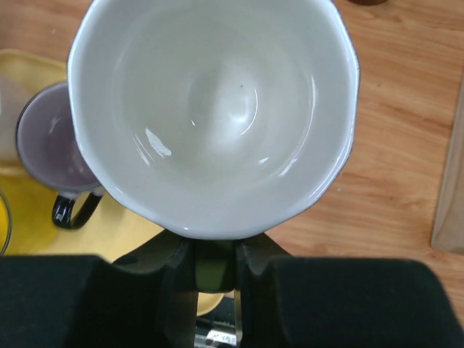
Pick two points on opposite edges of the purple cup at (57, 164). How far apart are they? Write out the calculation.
Actual span: about 11.4 cm
Endpoints: (35, 96), (79, 228)
Span in the image = sqrt((79 - 35)^2 + (228 - 96)^2) = 139 px
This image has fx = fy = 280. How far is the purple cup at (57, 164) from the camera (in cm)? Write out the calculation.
Distance = focal length * actual span / span in the image = 280 * 11.4 / 139 = 23.0 cm
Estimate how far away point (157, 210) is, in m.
0.09
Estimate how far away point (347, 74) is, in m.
0.08
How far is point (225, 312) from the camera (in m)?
0.31
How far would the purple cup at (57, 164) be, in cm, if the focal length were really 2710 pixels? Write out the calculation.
Distance = focal length * actual span / span in the image = 2710 * 11.4 / 139 = 222.3 cm
